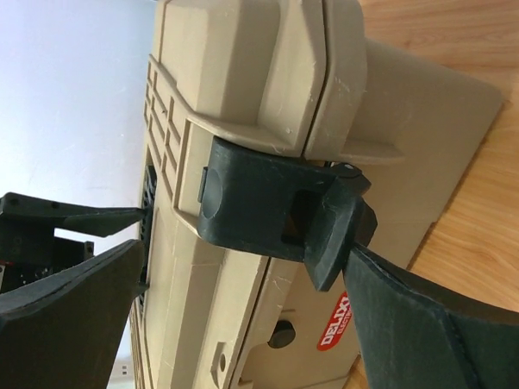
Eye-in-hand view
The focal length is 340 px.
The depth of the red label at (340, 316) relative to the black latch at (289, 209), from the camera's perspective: farther.
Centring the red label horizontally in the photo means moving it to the left.
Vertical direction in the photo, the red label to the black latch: up.
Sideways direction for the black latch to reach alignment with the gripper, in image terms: left.
